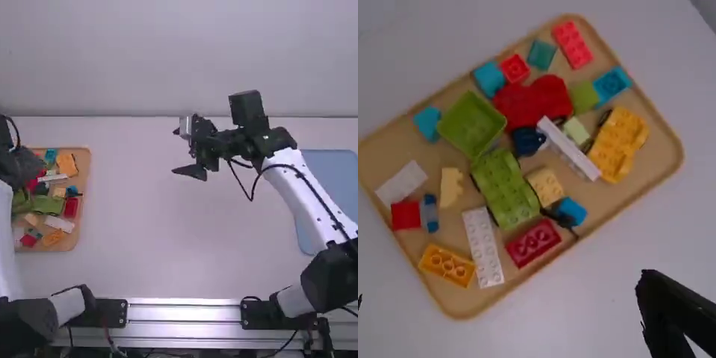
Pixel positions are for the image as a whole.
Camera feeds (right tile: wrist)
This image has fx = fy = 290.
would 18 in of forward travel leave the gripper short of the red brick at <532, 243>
No
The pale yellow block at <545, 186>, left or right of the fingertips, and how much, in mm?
60 mm right
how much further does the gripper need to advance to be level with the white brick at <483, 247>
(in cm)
21.9 cm
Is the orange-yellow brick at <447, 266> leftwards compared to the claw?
Yes
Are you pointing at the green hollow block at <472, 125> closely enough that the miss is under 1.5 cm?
No
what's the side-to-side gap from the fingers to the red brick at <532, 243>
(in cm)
4.3 cm right
